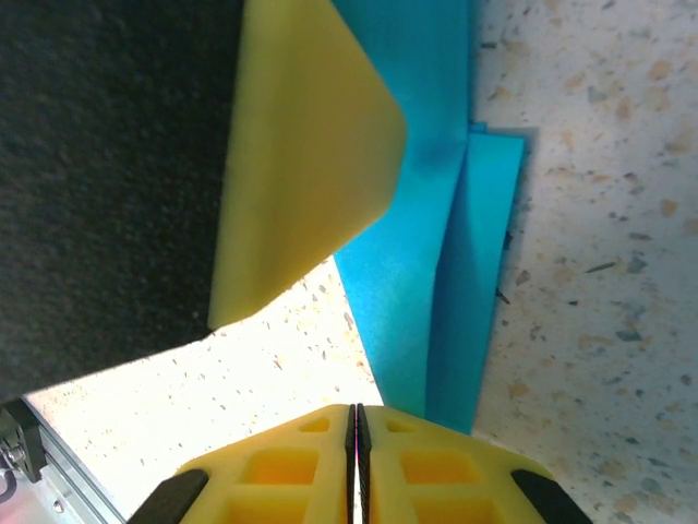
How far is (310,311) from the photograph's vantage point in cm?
10.8

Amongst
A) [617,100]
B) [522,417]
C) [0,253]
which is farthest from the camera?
[522,417]

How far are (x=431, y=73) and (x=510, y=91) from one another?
13 mm

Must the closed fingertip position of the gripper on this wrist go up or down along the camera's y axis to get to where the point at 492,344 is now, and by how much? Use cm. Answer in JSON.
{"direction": "up", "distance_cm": 2.0}

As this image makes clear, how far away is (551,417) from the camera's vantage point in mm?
79

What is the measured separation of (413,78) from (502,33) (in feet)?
0.049

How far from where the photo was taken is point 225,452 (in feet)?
0.223

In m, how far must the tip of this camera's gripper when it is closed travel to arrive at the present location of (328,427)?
0.016

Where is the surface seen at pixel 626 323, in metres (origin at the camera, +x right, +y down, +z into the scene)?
(0.044, 0.009, 0.067)

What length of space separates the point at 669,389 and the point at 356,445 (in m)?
0.056

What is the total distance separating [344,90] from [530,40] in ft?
0.118

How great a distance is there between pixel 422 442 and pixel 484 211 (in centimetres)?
4.0

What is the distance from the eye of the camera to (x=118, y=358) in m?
0.039

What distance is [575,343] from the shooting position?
2.87 inches

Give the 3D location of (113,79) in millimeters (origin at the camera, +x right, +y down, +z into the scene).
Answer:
(-17, -14, 31)

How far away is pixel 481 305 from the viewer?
7.8cm

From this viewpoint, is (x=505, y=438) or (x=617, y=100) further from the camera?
(x=505, y=438)

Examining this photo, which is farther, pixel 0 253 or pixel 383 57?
pixel 383 57

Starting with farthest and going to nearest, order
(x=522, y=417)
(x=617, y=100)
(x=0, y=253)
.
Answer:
(x=522, y=417) > (x=617, y=100) > (x=0, y=253)

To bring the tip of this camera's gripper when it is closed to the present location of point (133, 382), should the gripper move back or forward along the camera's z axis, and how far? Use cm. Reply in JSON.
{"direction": "forward", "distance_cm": 9.2}

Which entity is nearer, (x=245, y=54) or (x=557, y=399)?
(x=245, y=54)

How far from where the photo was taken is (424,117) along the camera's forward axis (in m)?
0.073

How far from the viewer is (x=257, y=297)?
0.143 ft

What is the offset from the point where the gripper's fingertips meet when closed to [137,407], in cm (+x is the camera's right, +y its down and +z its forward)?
(-9.7, 2.9, 9.8)

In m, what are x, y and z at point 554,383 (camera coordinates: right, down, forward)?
(0.037, 0.021, 0.077)

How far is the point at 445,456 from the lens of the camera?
0.226 ft

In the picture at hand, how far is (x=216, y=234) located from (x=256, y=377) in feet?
0.329
